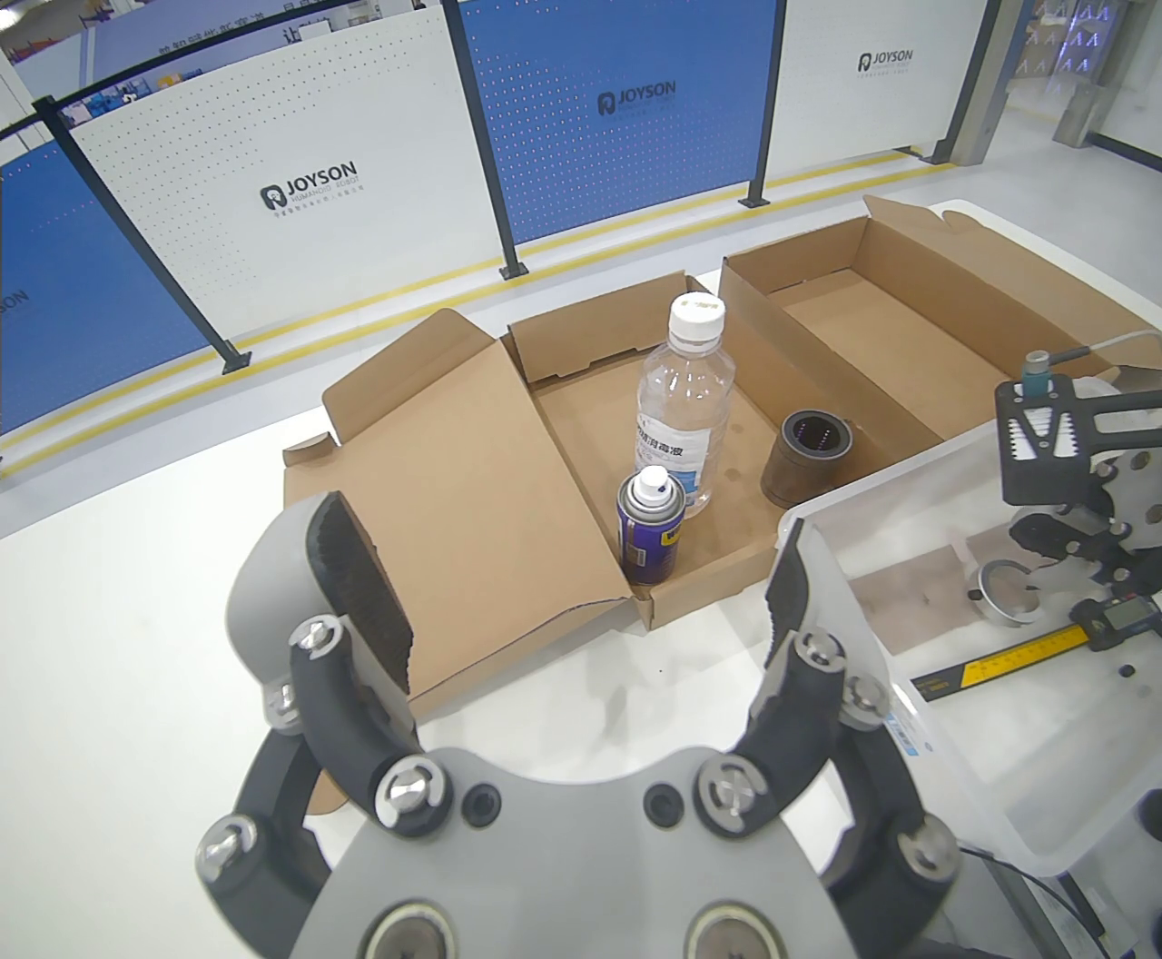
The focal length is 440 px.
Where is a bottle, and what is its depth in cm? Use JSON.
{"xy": [687, 378], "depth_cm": 26.2}
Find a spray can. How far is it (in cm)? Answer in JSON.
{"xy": [651, 500], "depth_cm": 26.4}
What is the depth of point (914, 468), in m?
0.27
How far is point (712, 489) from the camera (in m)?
0.35
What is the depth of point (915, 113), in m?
2.29
